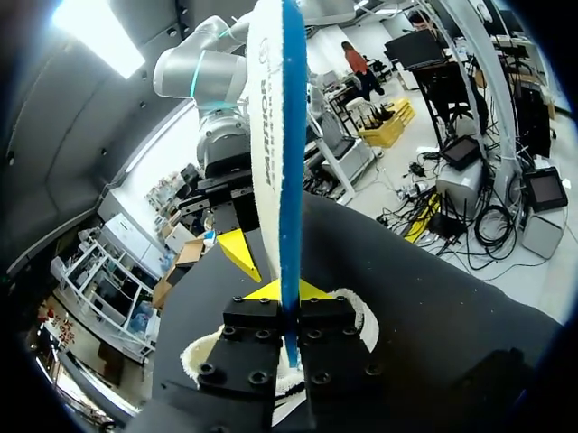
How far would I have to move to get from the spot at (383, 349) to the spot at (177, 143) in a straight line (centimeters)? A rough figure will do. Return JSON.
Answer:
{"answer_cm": 504}
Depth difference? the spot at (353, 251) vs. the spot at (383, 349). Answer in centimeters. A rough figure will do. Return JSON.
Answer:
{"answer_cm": 12}
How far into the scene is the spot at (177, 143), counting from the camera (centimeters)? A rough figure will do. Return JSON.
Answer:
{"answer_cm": 387}
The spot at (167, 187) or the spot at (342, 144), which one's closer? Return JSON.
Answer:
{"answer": "spot at (342, 144)"}
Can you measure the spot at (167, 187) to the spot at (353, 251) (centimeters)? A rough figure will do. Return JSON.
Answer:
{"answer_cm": 505}
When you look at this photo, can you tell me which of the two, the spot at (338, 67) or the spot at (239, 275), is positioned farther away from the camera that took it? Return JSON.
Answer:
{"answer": "spot at (338, 67)"}
